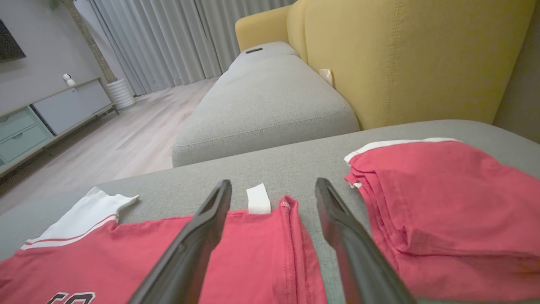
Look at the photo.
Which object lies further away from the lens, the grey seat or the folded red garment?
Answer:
the grey seat
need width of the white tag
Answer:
2.6 cm
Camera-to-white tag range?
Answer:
26.2 cm
